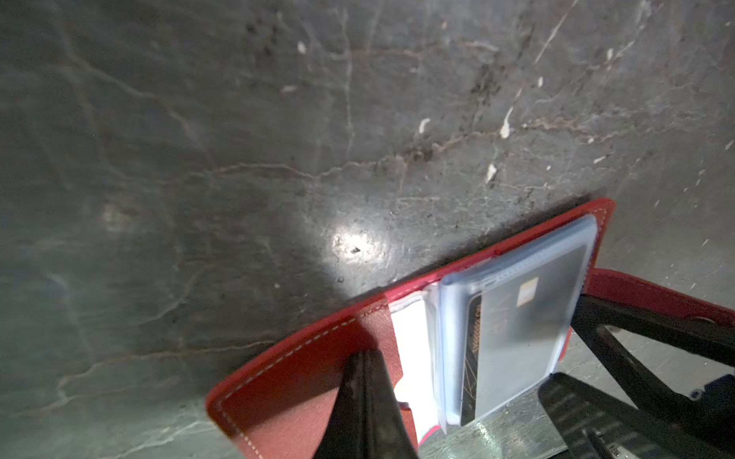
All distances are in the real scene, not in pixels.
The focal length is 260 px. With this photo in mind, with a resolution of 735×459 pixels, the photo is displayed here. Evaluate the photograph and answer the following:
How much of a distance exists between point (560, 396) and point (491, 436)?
0.14 meters

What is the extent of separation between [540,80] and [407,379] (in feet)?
0.36

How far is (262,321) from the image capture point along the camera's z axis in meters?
0.08

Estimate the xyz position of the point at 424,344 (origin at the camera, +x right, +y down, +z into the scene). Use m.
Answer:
(0.022, 0.042, 0.105)

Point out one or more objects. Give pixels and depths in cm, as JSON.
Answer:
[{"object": "dark credit card", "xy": [524, 323], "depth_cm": 10.9}]

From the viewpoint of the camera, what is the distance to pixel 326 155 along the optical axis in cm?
6.2

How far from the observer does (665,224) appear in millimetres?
149

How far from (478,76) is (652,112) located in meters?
0.09

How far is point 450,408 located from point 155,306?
0.12m

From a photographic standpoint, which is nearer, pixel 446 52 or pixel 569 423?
pixel 446 52

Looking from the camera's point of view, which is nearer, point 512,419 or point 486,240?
point 486,240

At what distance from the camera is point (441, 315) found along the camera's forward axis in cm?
9.4

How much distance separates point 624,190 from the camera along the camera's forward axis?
0.12 m

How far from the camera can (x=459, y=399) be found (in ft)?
0.39

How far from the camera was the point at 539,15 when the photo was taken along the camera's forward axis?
0.07 meters

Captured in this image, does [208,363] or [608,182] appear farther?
[608,182]

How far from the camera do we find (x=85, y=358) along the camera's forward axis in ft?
0.21

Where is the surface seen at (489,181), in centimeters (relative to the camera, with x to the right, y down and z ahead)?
(3.9, -1.5, 8.5)
